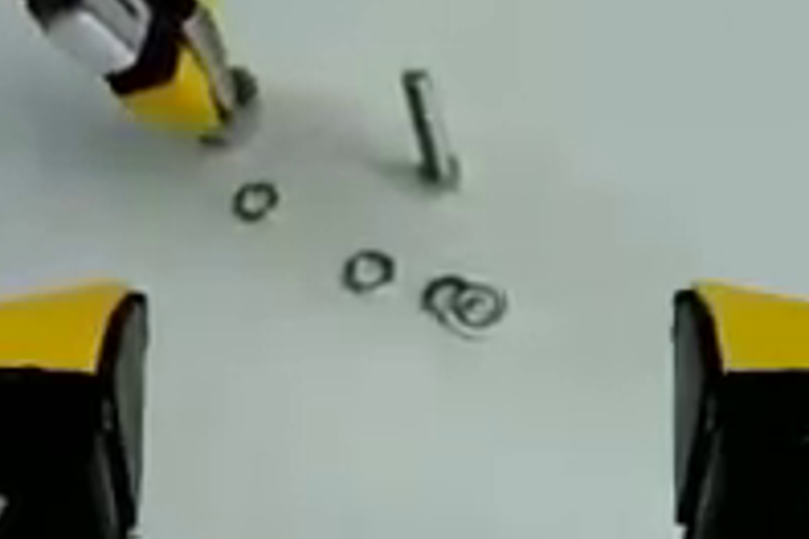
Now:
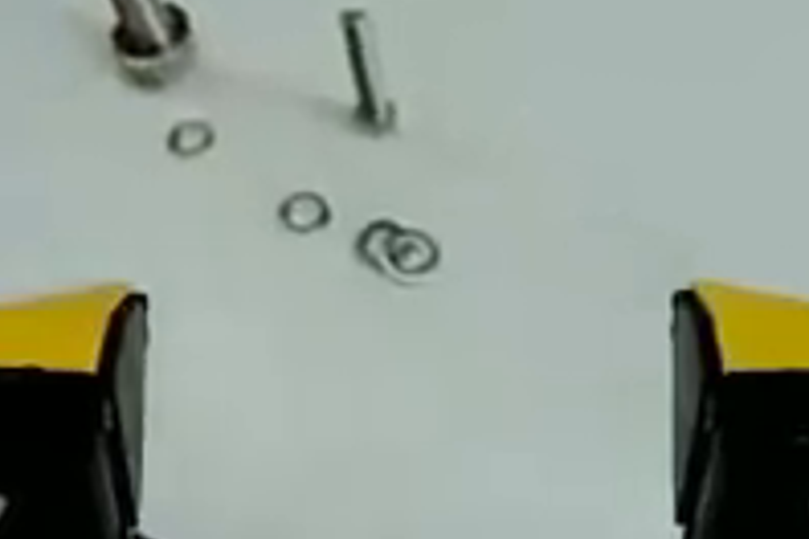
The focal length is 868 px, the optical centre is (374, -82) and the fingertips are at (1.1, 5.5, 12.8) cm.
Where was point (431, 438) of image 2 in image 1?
[493, 488]
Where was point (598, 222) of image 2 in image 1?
[649, 254]
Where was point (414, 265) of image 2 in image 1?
[478, 318]
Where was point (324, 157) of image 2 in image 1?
[388, 215]
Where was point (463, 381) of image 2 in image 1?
[526, 430]
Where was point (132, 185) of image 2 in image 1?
[196, 249]
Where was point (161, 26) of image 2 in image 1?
[226, 91]
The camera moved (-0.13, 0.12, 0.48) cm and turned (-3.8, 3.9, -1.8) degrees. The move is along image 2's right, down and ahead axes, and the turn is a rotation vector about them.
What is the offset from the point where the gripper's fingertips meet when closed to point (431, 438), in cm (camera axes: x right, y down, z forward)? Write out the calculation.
Same point in image 1: (493, 488)
Lens distortion: too large to triangulate
Depth: about 22.9 cm
Right of the camera: about 1.7 cm
Down from the camera: about 15.8 cm
Offset = (right, down, depth) - fingertips = (1.7, 15.8, 22.9) - (1.1, 5.5, 12.8) = (0.6, 10.3, 10.1) cm
Between the fingers? no
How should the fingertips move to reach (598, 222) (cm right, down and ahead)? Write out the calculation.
Same point in image 1: (649, 254)
Lens distortion: too large to triangulate
Depth: about 27.9 cm
Right of the camera: about 7.7 cm
Down from the camera: about 10.5 cm
Offset = (right, down, depth) - fingertips = (7.7, 10.5, 27.9) - (1.1, 5.5, 12.8) = (6.6, 5.0, 15.1) cm
Between the fingers? no
